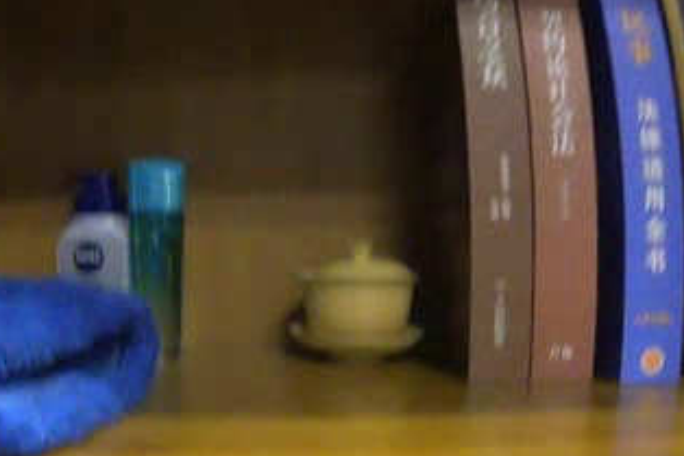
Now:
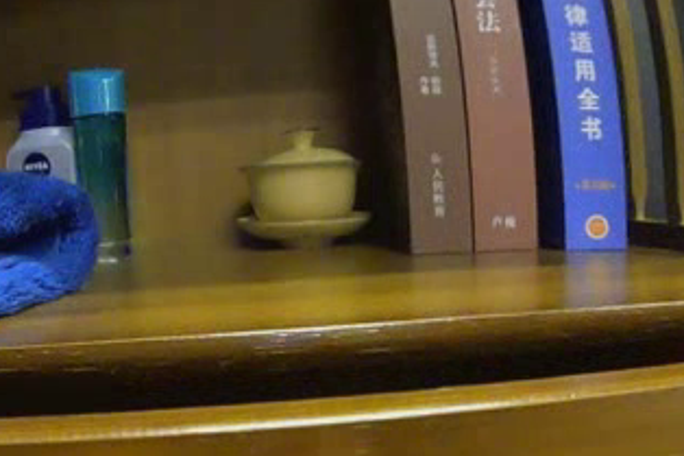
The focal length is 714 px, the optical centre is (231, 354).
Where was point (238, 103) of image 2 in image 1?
[297, 200]
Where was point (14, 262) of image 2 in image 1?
[76, 385]
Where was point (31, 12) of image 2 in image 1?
[93, 86]
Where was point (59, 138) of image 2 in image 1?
[114, 229]
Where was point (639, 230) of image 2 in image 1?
out of view
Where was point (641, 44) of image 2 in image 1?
out of view
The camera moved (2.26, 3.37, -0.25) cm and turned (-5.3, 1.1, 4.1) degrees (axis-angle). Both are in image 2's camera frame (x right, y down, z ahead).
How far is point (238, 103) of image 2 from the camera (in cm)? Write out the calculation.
Match in image 1: (297, 200)
Lens distortion: too large to triangulate
Depth: about 51.7 cm
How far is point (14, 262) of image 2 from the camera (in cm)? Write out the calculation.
Match in image 1: (76, 385)
Lens distortion: too large to triangulate
Depth: about 27.9 cm
